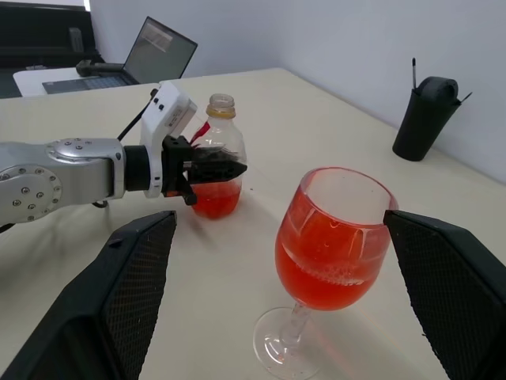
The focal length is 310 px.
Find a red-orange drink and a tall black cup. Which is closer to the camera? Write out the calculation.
Red-orange drink: at (329, 259), depth ≈ 17.0 cm
Tall black cup: at (425, 118), depth ≈ 52.5 cm
Depths: 17.0 < 52.5
Answer: red-orange drink
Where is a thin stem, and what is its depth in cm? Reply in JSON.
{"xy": [292, 330], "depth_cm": 29.0}
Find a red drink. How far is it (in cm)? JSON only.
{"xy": [217, 198], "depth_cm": 37.0}
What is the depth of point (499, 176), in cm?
55.6
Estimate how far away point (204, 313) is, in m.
0.290
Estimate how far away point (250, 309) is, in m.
0.299
